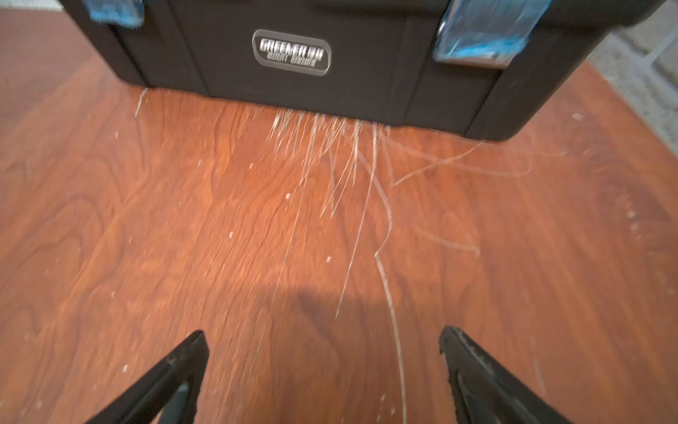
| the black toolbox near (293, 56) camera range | 179 mm |
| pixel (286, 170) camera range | 186 mm |
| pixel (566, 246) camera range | 158 mm |
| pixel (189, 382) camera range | 84 mm |
